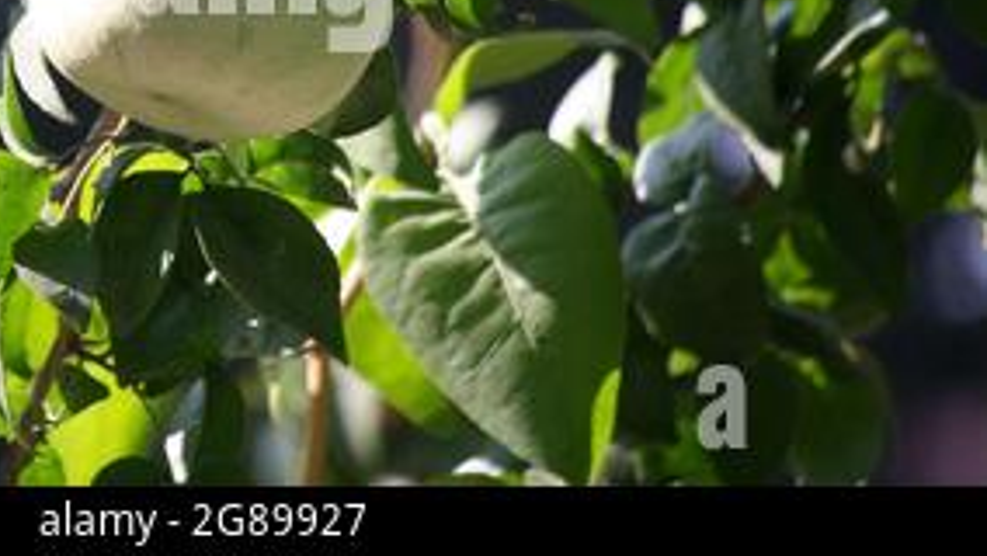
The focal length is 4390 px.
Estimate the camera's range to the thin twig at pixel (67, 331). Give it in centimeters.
110.1 cm
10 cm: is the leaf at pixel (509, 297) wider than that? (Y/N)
N
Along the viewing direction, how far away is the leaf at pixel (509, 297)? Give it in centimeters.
112.7 cm
